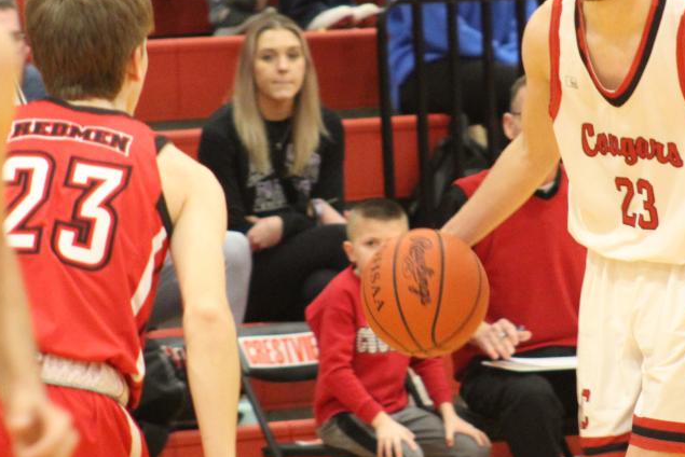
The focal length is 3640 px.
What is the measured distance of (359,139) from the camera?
15.2 metres

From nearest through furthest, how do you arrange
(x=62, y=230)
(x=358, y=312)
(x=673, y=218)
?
(x=62, y=230) → (x=673, y=218) → (x=358, y=312)

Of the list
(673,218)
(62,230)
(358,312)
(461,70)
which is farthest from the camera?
(461,70)

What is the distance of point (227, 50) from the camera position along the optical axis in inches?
607

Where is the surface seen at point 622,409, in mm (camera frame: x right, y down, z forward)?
(724, 467, 9398)

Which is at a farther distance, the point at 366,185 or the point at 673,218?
the point at 366,185

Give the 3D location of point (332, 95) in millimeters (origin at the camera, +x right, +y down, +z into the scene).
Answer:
(-42, -578, 15791)

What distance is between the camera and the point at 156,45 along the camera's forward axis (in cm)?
1519

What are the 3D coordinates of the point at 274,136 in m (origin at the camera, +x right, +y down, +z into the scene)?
(-0.26, -0.35, 13.69)

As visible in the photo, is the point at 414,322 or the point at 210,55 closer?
the point at 414,322

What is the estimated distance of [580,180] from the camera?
31.7 ft

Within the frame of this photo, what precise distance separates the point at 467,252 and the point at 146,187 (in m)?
2.68

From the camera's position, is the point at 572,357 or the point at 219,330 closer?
the point at 219,330

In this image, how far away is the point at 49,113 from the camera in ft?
24.7

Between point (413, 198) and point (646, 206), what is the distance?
223 inches

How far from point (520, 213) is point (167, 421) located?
1971 mm

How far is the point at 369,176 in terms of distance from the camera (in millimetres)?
15285

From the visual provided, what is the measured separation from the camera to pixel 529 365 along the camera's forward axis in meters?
12.7

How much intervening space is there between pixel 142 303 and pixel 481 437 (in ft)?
16.4

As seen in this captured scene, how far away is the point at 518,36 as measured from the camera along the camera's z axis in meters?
14.7

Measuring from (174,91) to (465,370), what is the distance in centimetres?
285

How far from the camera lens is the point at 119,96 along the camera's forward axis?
7678 mm

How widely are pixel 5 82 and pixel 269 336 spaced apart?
753cm
